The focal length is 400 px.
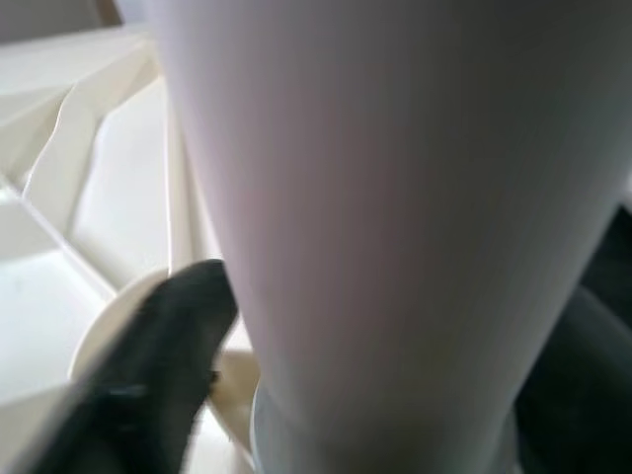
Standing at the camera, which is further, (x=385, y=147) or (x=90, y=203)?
(x=90, y=203)

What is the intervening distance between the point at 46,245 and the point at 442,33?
23.9 centimetres

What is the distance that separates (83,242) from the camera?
8.37 inches

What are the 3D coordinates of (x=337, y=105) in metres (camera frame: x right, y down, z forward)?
(0.002, -0.013, 0.042)

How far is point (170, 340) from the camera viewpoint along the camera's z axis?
63 millimetres

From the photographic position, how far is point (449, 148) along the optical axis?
4.2cm

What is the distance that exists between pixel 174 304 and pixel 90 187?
0.227 metres

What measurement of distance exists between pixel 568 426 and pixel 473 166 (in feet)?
0.148

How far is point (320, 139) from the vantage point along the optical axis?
0.143 ft

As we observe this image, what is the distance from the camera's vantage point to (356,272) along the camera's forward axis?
0.051 m

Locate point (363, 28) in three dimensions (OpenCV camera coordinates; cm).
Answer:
(0.5, -2.0, 3.8)

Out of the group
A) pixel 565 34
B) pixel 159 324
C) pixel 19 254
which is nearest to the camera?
pixel 565 34

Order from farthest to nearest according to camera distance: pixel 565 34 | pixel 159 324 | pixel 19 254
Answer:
1. pixel 19 254
2. pixel 159 324
3. pixel 565 34

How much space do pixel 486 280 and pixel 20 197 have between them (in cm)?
29.3

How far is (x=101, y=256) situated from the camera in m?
0.203

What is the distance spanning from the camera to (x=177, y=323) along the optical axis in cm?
6.6

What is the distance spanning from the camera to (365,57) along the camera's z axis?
39mm

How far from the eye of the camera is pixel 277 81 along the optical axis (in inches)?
1.67

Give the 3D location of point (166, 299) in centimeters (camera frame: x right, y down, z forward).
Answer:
(-2.5, 1.1, 6.8)

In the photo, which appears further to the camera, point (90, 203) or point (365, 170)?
point (90, 203)

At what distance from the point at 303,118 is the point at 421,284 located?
0.025 meters

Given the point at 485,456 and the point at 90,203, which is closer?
the point at 485,456

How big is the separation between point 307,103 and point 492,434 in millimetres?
62
